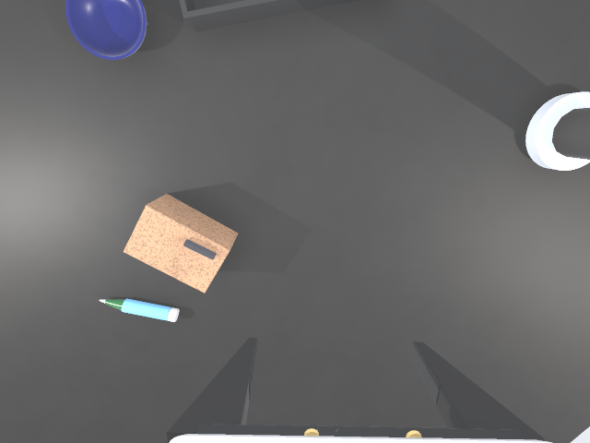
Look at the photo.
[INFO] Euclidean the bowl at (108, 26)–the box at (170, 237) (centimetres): 24.0
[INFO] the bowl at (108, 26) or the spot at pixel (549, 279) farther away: spot at pixel (549, 279)
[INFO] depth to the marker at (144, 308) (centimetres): 43.1
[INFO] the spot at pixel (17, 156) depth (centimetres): 38.4
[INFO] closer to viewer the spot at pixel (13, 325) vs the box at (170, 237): box at (170, 237)
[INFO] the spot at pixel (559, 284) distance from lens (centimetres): 44.9
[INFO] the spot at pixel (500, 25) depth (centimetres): 35.1
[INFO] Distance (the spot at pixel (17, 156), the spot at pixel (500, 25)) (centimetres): 59.0
